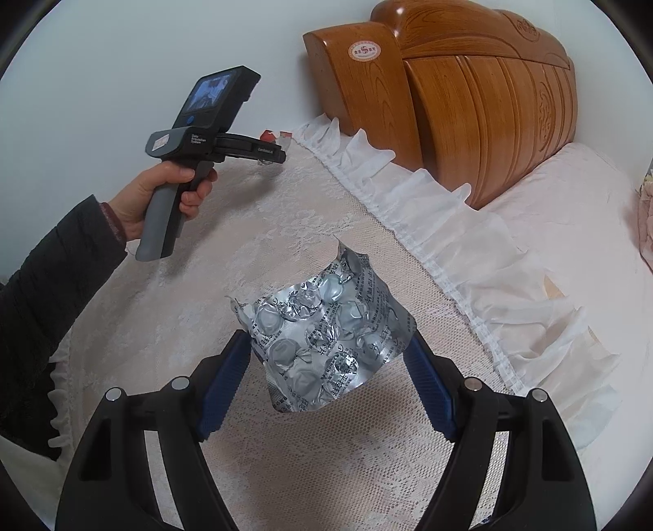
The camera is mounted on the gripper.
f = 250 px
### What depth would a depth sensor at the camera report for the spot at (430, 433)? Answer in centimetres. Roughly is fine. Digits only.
13

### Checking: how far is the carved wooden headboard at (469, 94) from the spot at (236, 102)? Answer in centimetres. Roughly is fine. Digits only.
46

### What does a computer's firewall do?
A firewall monitors network traffic and blocks connections that its rules don't allow.

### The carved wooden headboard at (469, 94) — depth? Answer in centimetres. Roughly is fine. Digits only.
35

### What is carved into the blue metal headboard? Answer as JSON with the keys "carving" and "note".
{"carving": "curved lines and decorative floral-looking patterns", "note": "The headboard is brown and looks like wood, not blue metal."}

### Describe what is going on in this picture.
A black two-jawed gripper holds a crumpled silver foil pack above a lace-covered surface beside a bed, while a person's hand holds another handheld device with a screen.

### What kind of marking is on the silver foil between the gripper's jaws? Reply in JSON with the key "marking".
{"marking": "small dark printed text"}

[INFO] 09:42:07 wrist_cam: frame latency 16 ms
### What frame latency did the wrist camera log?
The logged frame latency was 16 ms.

